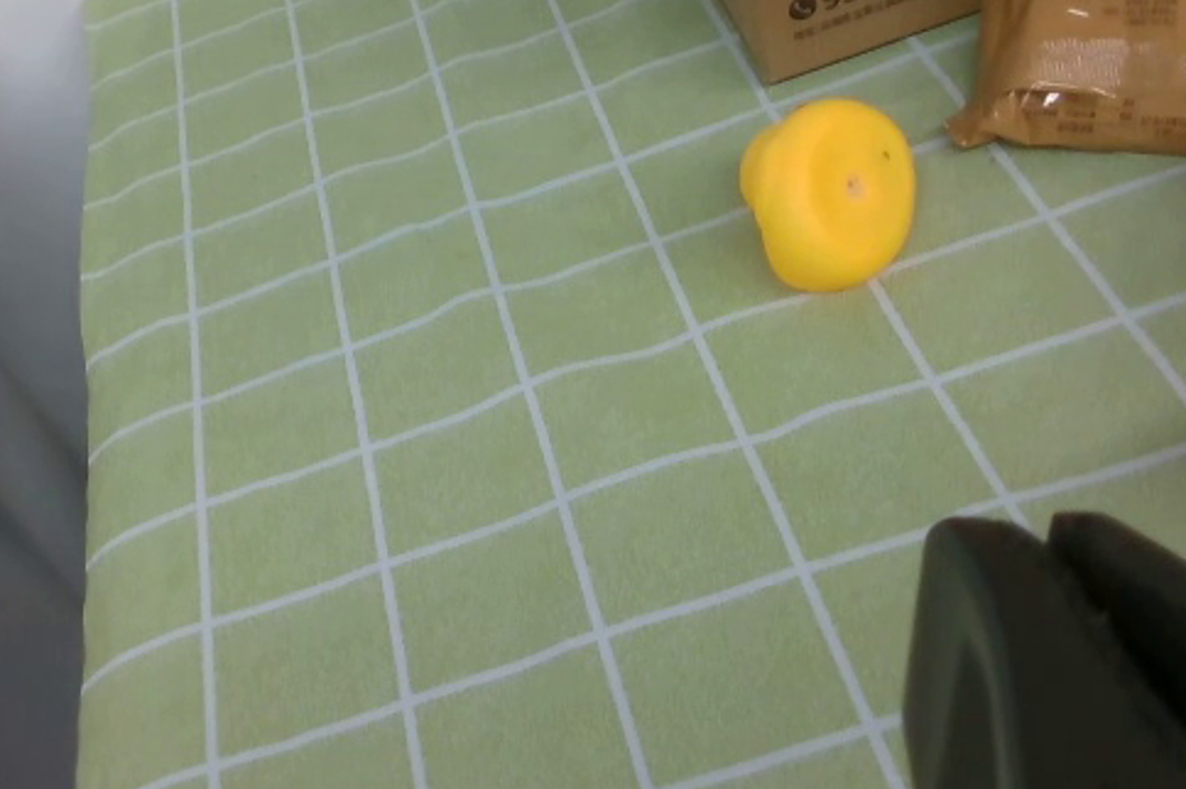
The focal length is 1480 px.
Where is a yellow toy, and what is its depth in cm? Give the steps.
Location: (829, 192)
Opposite edges: (801, 106), (867, 279)
Span in pixels = sqrt((867 - 801)^2 + (279 - 106)^2) = 185 px
True span: about 4.9 cm
Distance from the camera = focal length * true span / span in pixels = 1480 * 4.9 / 185 = 39.2 cm
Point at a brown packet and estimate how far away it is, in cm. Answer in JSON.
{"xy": [1118, 50], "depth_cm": 39.1}
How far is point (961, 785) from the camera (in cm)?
9.8
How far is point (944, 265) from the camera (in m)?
0.394
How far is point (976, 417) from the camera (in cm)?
35.7
